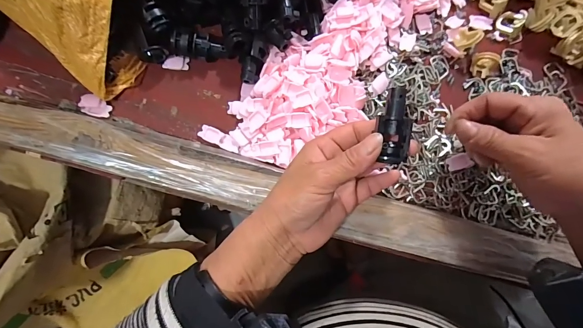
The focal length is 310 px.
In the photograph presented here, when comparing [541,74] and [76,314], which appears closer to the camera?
[541,74]

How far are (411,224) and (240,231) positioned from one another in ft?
0.503

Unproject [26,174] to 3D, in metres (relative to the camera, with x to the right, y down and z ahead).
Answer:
(-0.506, 0.020, 0.587)

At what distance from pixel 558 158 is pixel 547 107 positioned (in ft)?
0.126

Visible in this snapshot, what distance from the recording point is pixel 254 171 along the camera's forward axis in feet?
0.908

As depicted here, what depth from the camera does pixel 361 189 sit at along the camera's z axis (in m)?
0.265

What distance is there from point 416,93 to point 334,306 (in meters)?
0.227

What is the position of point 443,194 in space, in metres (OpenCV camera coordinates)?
(0.146, 0.029, 0.294)

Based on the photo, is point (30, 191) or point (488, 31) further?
point (30, 191)

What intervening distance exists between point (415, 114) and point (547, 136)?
11.2cm

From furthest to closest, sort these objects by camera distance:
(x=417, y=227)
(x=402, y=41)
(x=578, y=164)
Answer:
(x=402, y=41) > (x=417, y=227) > (x=578, y=164)

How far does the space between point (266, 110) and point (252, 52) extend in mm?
53

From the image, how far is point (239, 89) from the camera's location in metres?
0.302

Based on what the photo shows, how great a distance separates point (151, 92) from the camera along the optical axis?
11.72 inches

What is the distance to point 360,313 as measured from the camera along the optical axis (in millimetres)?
298

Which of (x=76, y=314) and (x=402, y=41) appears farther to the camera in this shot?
(x=76, y=314)

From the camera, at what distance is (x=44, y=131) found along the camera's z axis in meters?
0.267

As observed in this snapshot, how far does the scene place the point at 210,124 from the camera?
29.2 centimetres

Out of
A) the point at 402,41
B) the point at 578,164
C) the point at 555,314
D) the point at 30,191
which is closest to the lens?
the point at 578,164

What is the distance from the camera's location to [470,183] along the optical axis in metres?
0.293

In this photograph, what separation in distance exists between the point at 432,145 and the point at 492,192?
0.071 m

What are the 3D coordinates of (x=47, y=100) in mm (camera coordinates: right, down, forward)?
(-229, -59, 289)

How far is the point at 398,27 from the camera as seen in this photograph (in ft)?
1.012
